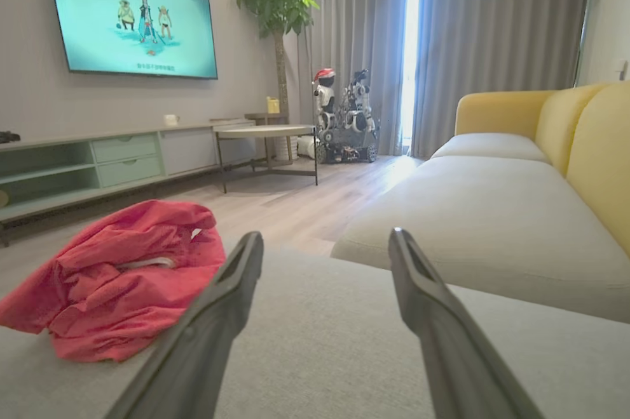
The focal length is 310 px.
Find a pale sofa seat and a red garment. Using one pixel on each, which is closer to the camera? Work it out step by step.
Pale sofa seat: pixel (517, 243), depth ≈ 57.6 cm
Red garment: pixel (105, 308), depth ≈ 31.7 cm
Compare the depths: 31.7 < 57.6
Closer: red garment
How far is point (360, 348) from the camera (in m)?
0.30
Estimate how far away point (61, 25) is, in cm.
177.6
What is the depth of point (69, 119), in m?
1.95
